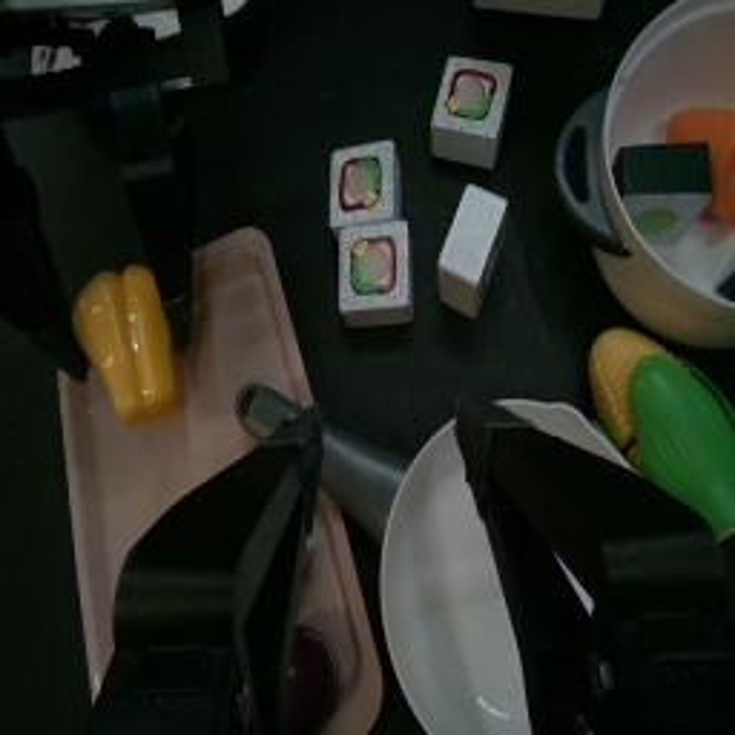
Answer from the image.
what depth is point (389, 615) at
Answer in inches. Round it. Around 8 inches
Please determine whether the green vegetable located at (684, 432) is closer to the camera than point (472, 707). Yes
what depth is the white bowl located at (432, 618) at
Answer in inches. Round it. Around 8 inches
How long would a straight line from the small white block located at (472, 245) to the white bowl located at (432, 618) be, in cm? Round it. Around 13 centimeters
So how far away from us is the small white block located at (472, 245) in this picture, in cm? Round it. Around 22 centimeters
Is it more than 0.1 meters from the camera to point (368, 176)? Yes
